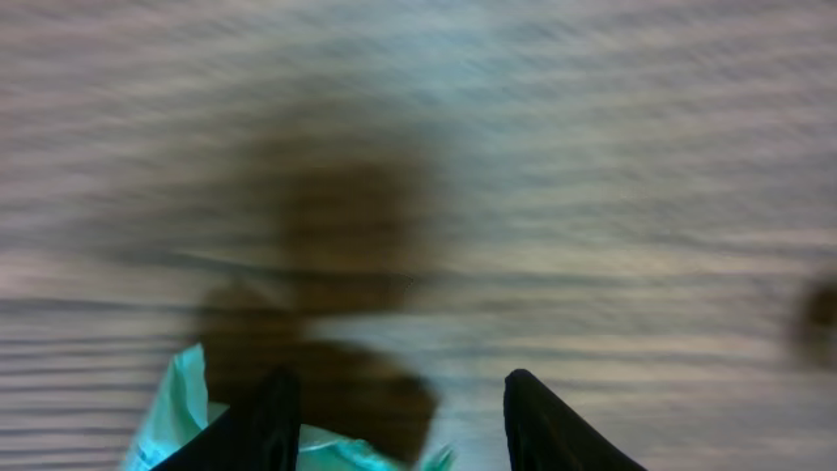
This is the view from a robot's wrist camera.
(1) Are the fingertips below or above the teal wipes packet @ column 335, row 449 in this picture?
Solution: above
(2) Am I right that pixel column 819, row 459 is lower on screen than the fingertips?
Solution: yes
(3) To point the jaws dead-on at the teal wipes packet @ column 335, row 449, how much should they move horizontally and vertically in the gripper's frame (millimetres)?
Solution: left by 21 millimetres and down by 29 millimetres
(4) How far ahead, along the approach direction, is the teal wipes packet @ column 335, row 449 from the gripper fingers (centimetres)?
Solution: 0.8 centimetres
